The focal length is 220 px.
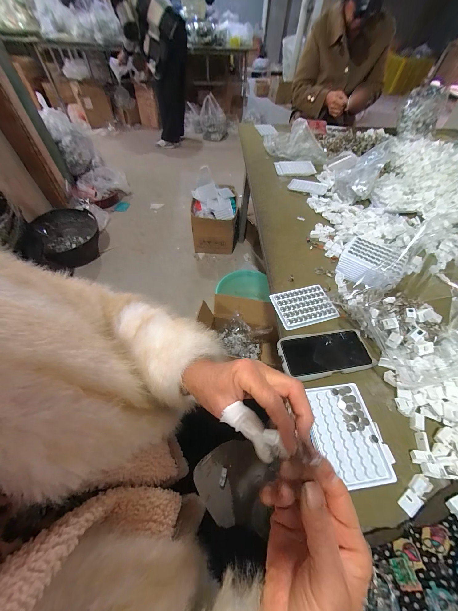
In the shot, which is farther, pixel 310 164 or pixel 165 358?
pixel 310 164

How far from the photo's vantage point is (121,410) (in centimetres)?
22.1

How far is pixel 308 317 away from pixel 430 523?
32.9cm

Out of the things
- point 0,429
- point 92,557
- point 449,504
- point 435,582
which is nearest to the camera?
point 0,429

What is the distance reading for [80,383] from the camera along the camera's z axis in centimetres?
18.7

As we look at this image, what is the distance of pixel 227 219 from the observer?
4.591 ft

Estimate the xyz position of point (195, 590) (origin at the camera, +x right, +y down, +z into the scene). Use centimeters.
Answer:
(-3.6, 31.3, 24.0)

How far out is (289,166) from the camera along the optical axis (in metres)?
0.859

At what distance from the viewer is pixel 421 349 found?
1.279ft

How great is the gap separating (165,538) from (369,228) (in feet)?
2.578

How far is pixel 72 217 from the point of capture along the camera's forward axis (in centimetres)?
144.1

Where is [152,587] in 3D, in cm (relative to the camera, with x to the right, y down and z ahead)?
(-6.8, 25.1, 19.5)

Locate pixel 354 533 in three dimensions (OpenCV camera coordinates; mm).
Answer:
(102, 184, 177)

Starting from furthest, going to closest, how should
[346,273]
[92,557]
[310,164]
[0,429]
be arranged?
1. [310,164]
2. [346,273]
3. [92,557]
4. [0,429]

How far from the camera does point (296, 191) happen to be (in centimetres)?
76.7

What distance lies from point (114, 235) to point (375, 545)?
184.7 cm

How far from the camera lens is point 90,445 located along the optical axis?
0.605ft

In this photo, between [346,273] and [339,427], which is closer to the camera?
[339,427]

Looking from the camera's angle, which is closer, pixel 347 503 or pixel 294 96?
pixel 347 503

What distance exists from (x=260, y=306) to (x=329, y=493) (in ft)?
2.720

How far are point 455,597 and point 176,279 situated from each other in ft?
5.134

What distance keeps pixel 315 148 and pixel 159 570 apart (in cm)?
120.7

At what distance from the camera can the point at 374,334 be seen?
0.433m
